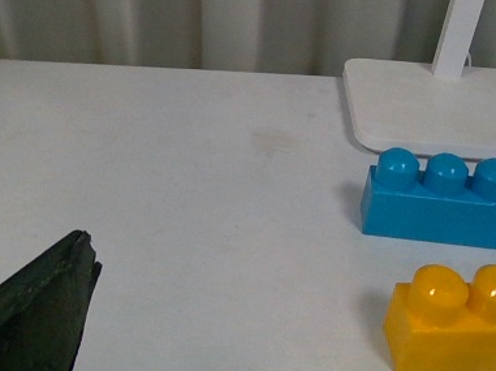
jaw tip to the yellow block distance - 7.2 in.
